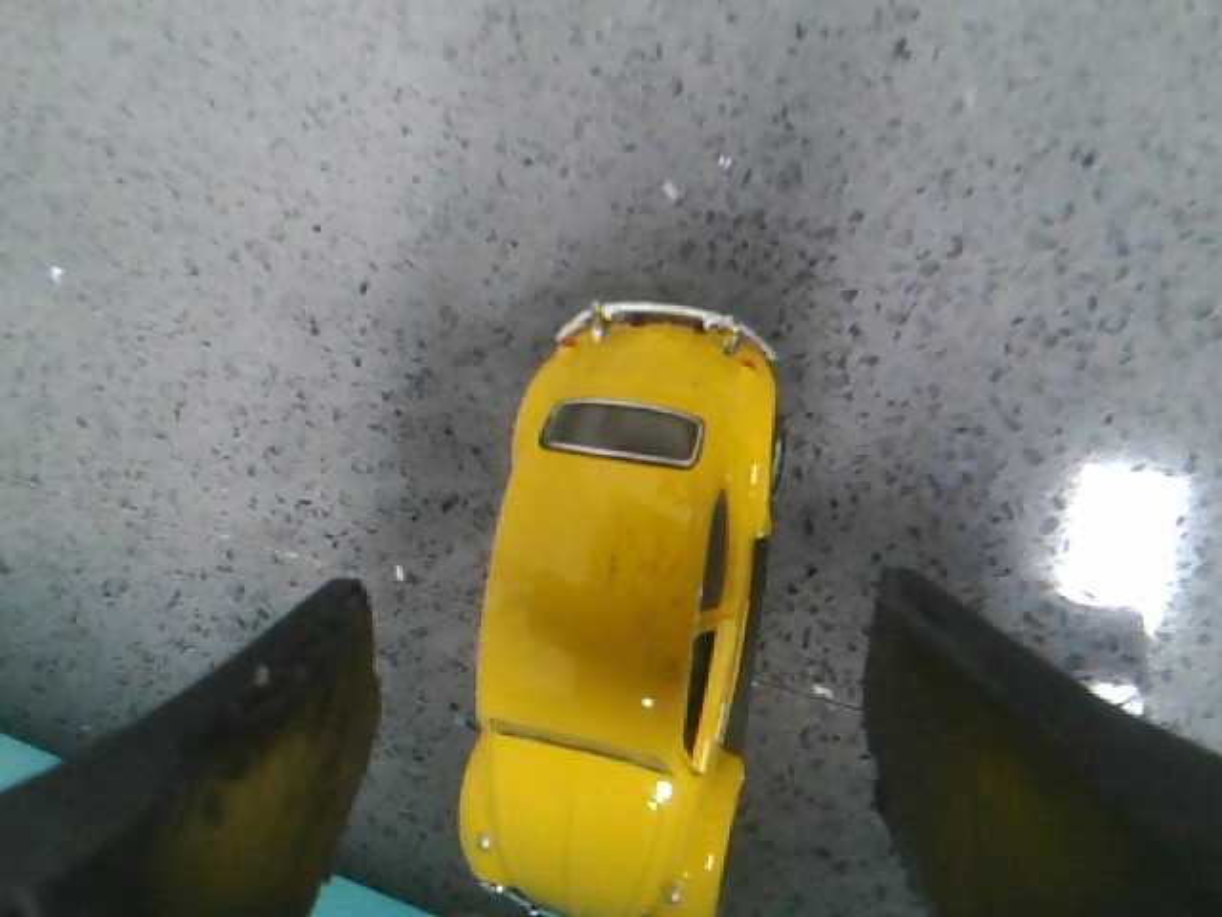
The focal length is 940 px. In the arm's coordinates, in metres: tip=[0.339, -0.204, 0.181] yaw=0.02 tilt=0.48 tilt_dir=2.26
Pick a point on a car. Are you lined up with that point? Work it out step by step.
Car: pixel (625, 572)
Where the gripper would land: (644, 656)
Offset right in the image ≈ -0.004 m
Offset up in the image ≈ 0.011 m
Image right, in the arm's axes = (cos(yaw), sin(yaw)) = (cos(0.02), sin(0.02)) = (1.000, 0.020)
Image up, in the arm's axes = (-sin(yaw), cos(yaw)) = (-0.020, 1.000)
Move = offset right × image right + offset up × image up = -0.004 × (1.000, 0.020) + 0.011 × (-0.020, 1.000) = (-0.004, 0.011) m
New position = tip + move = (0.339, -0.204) + (-0.004, 0.011) = (0.335, -0.193) m
Length of the move = √((-0.004)² + 0.011²) = 0.012 m
Lined up (within 0.02 m)? 0.012 < 0.02, so yes
